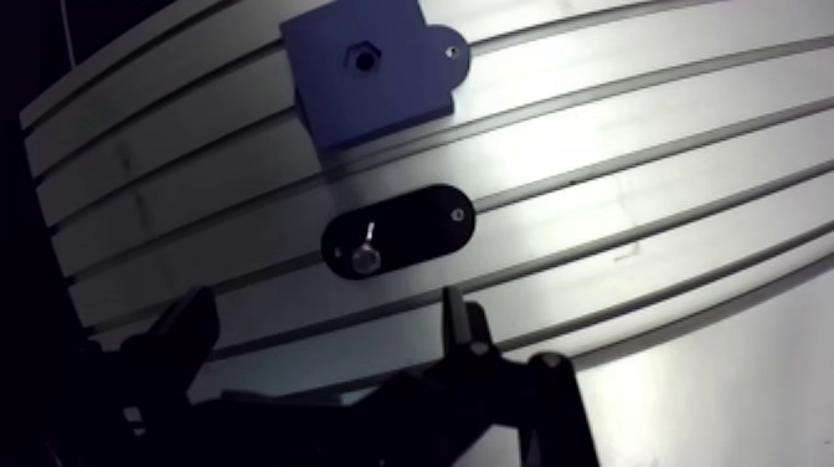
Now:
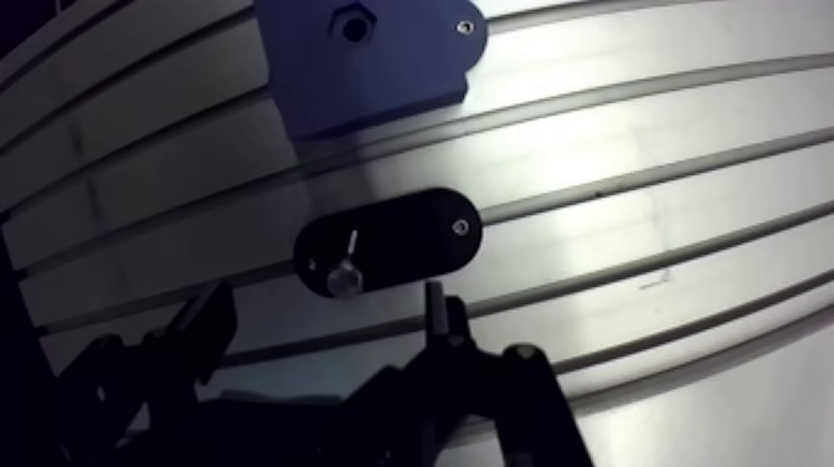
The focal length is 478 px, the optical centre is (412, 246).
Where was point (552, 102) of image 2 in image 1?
[529, 108]
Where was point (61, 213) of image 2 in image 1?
[111, 222]
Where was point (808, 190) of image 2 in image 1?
[765, 167]
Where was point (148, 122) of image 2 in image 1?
[190, 140]
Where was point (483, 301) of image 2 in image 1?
[482, 276]
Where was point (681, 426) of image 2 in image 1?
[665, 382]
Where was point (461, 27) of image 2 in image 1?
[448, 52]
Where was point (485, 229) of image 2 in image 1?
[478, 216]
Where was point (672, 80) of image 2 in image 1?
[631, 81]
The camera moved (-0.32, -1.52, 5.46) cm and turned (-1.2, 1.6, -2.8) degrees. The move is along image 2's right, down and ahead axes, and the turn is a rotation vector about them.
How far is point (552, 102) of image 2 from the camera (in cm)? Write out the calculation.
Same point in image 1: (529, 108)
Lens distortion: too large to triangulate
Estimated depth ≈ 24.3 cm
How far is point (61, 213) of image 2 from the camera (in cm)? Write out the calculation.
Same point in image 1: (111, 222)
Lens distortion: too large to triangulate
Estimated depth ≈ 27.6 cm
